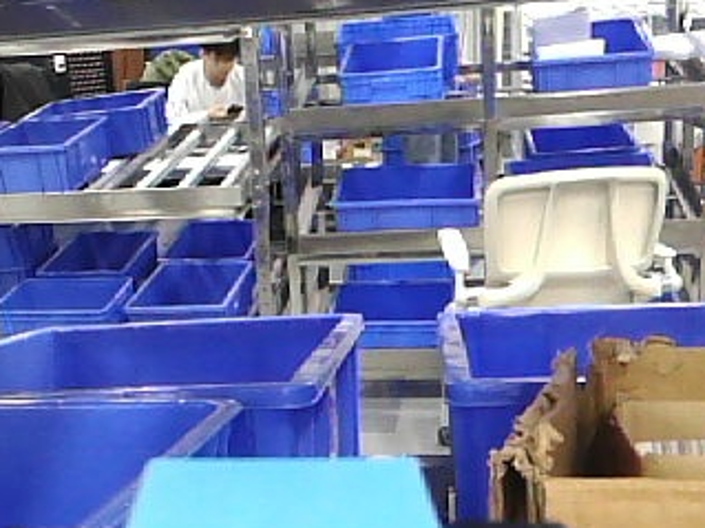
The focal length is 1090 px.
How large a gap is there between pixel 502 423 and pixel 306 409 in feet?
0.404

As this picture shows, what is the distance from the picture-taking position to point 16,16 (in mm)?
1008

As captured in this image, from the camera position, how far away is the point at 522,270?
257.5 cm

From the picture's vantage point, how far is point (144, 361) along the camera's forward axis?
113.0 centimetres

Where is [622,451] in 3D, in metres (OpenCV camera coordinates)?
(0.134, 0.094, 0.551)

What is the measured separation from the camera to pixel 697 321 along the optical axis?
3.390 feet

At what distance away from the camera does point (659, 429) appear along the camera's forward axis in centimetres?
60.7

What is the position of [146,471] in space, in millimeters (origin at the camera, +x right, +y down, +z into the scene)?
(-21, 21, 107)

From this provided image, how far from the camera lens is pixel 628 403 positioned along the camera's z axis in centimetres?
61.0

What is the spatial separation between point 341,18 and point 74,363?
454mm

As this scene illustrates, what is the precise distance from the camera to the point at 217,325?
1.122 meters

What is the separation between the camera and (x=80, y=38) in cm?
102.3

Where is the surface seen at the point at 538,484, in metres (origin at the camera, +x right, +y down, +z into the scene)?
(0.059, 0.071, 0.351)

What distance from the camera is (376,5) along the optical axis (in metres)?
1.006
